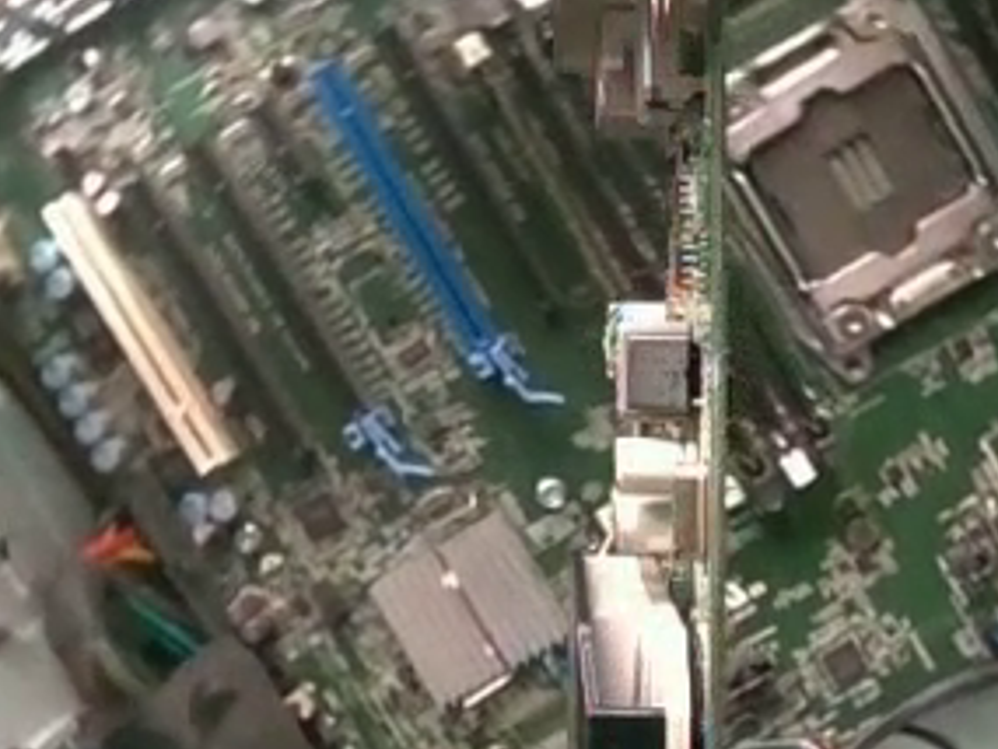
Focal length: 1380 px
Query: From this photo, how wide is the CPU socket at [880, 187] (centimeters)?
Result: around 7.4 cm
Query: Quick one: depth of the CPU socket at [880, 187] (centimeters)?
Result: around 38.8 cm
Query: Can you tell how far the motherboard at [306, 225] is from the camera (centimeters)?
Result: around 39.2 cm
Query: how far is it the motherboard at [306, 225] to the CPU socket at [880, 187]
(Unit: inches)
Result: around 6.4 in
